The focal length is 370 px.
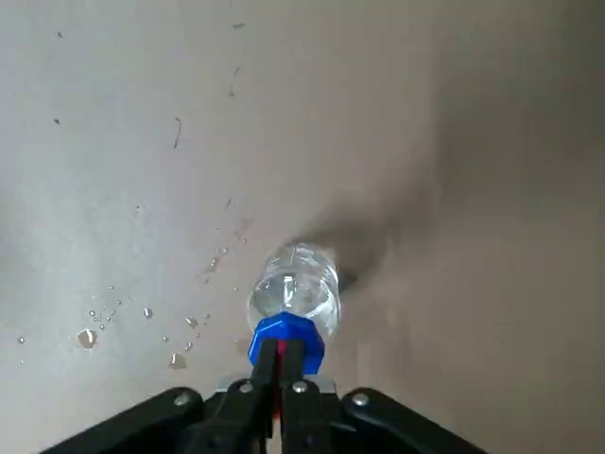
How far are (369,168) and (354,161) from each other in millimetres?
11

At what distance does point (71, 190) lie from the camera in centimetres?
26.5

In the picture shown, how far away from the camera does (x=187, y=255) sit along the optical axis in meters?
0.274

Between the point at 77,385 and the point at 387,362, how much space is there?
25.8 cm

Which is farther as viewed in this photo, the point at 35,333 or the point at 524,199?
the point at 35,333

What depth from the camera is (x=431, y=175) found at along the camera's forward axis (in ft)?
0.833

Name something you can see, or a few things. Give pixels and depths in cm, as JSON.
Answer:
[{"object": "blue collar", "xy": [285, 331], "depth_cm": 16.5}]

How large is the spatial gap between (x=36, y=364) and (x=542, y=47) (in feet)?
1.457

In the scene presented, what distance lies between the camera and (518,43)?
23.3 cm

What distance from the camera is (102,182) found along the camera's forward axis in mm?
263

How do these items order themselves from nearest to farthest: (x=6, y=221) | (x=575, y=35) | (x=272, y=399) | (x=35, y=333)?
1. (x=272, y=399)
2. (x=575, y=35)
3. (x=6, y=221)
4. (x=35, y=333)

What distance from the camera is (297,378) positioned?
0.115 meters

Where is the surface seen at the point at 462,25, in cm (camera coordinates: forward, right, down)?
(23.1, 10.1, -13.0)

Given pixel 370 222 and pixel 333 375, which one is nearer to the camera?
pixel 370 222

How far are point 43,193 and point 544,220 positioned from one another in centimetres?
36.3

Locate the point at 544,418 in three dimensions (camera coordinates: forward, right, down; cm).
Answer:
(29.7, 19.6, 15.5)

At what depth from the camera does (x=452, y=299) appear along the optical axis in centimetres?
27.5

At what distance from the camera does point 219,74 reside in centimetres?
24.3
